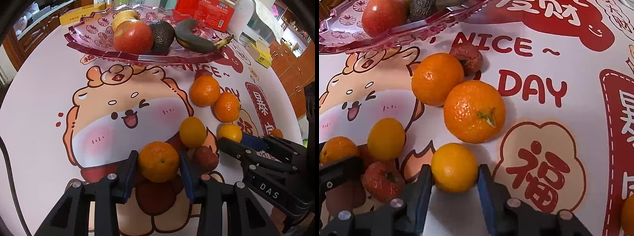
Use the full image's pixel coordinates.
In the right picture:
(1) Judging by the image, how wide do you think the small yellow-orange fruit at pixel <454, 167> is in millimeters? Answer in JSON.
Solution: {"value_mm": 31}
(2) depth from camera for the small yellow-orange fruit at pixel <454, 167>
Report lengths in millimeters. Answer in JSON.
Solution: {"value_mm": 106}
